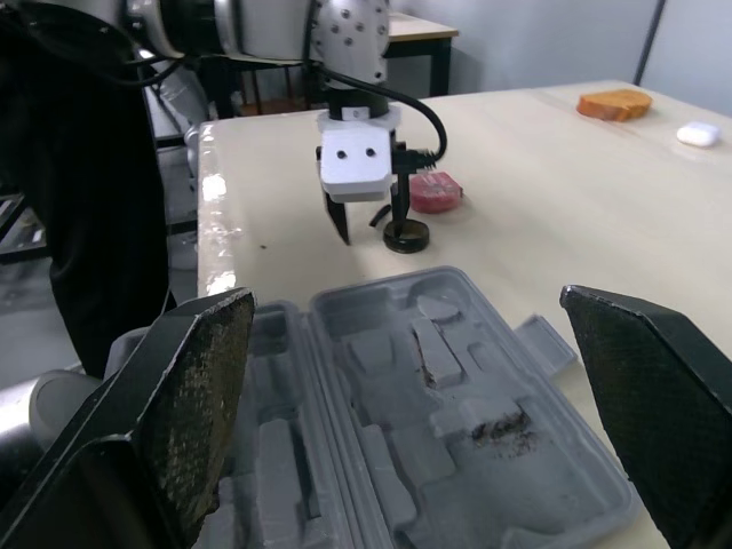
Input: Could you work out the distance between the pink round tape measure at (436, 192) and the point at (634, 325) (centimetres)?
Output: 38.8 cm.
Input: Check which of the pink round tape measure at (436, 192) and the point at (634, 325) is farther from the camera.
Output: The pink round tape measure at (436, 192).
Input: So how far away from us is the point at (337, 28) in this picture (centimetres)?
Output: 29.2 cm.
